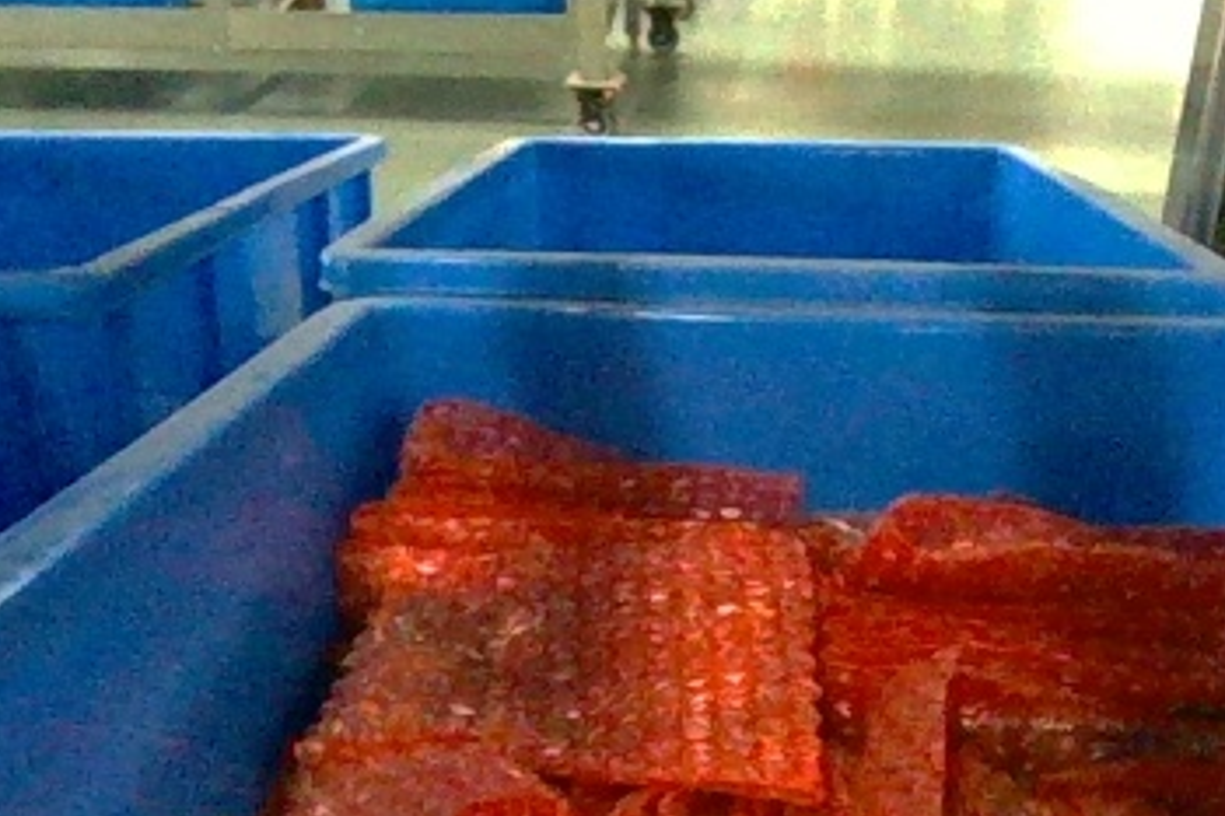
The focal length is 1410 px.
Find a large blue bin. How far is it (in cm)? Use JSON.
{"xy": [666, 222], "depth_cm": 93.9}
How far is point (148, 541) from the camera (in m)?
0.33
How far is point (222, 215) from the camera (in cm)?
67.7
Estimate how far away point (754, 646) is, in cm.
39.8
